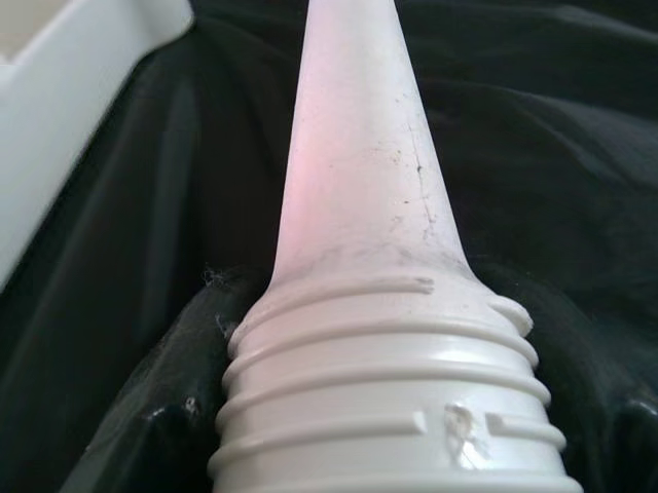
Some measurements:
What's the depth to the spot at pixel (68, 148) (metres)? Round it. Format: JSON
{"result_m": 0.16}
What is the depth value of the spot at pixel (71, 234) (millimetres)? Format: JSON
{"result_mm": 143}
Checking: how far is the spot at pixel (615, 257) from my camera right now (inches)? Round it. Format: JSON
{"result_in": 5}
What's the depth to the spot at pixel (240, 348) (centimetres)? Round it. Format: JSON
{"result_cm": 6}
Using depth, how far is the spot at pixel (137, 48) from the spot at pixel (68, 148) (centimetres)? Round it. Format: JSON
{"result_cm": 7}
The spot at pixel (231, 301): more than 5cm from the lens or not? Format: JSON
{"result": true}
